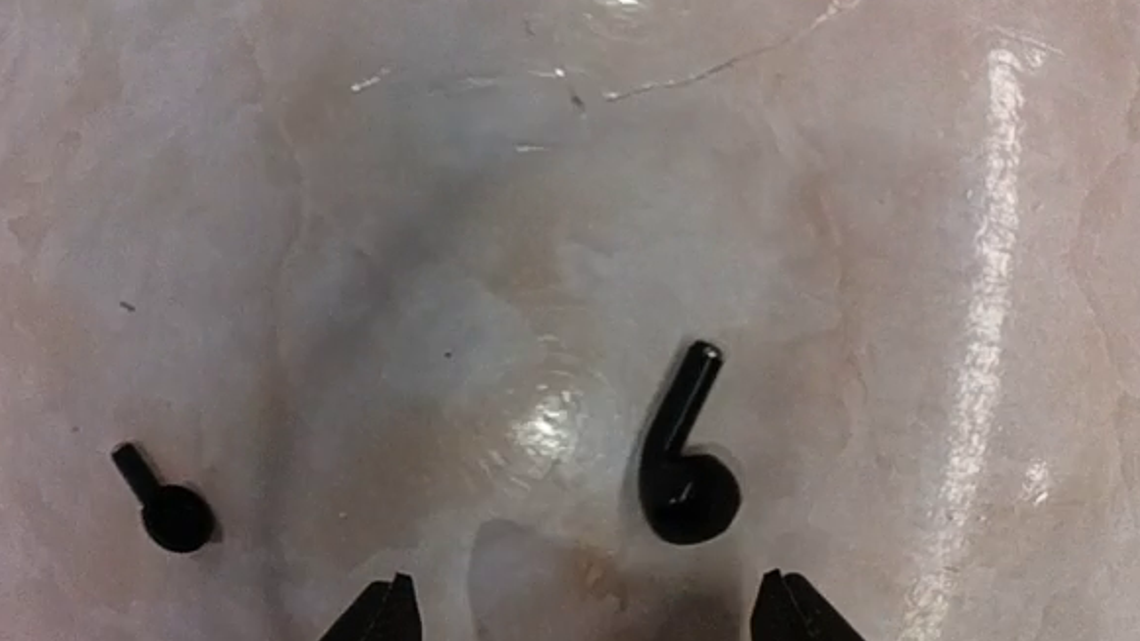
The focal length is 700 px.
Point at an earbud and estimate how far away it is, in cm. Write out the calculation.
Location: (689, 493)
Edge pixels: (674, 376), (696, 543)
Size in the image = √((696 − 674)² + (543 − 376)²) = 168 px
True size ≈ 2.8 cm
Distance = focal length × true size ÷ size in the image = 700 × 2.8 ÷ 168 = 11.7 cm
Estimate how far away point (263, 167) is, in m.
0.14
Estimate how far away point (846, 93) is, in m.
0.12
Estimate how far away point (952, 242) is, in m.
0.11
